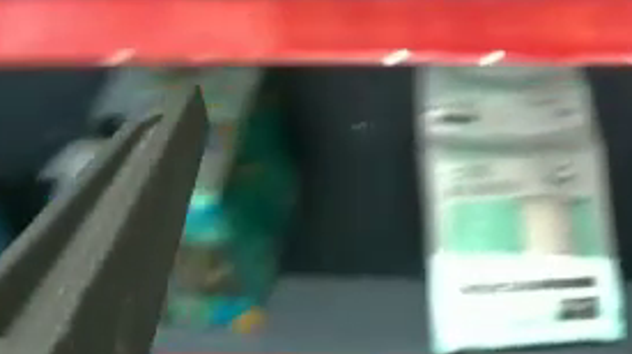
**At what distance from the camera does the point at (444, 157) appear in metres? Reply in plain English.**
Its depth is about 0.732 m.

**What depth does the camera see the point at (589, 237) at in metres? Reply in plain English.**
The point at (589, 237) sits about 0.690 m away.

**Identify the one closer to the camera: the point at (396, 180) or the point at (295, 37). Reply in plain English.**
The point at (295, 37) is nearer the lens.

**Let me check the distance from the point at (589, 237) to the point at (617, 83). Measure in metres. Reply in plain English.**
It's about 0.202 m.

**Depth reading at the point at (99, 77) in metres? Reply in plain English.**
0.857 m from the camera.

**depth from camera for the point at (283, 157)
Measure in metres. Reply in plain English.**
The depth is 0.821 m.

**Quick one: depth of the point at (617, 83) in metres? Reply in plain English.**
It's roughly 0.791 m from the lens.

